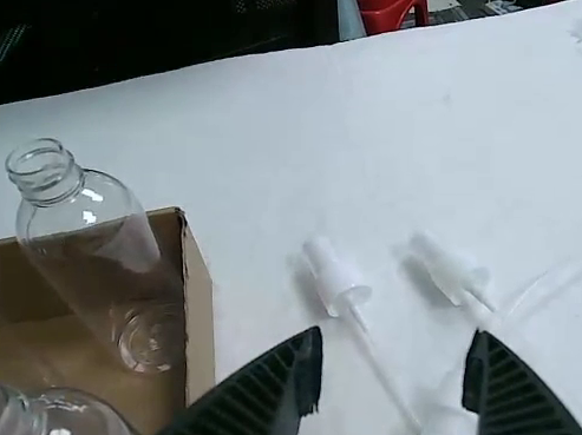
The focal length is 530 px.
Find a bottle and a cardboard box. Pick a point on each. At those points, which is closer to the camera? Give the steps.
Bottle: at (85, 232), depth ≈ 18.5 cm
Cardboard box: at (34, 327), depth ≈ 27.1 cm
Compare the depths: 18.5 < 27.1
Closer: bottle
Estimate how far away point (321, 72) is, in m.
0.426
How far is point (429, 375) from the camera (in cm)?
24.0
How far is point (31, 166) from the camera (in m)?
0.175
